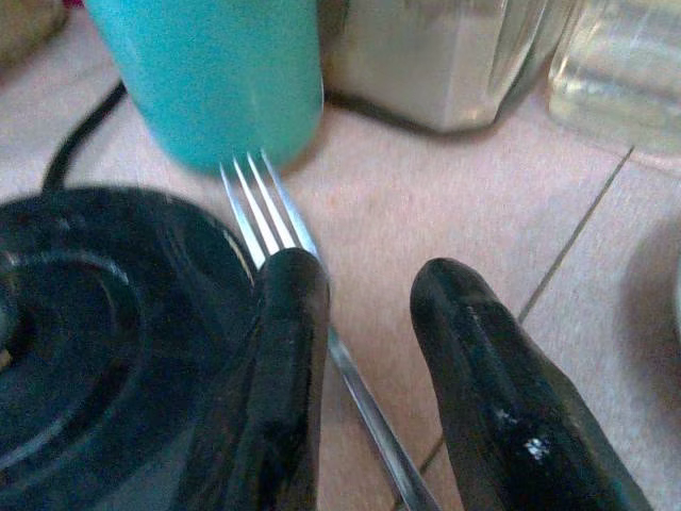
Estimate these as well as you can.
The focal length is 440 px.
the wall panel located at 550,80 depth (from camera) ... not in frame
proximity winner the point at 532,82 vs the point at 641,298 ... the point at 641,298
deeper of the steel fork located at 270,208 and the point at 167,457 ... the steel fork located at 270,208
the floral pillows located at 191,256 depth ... not found
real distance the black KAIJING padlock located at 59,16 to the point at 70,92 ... not found
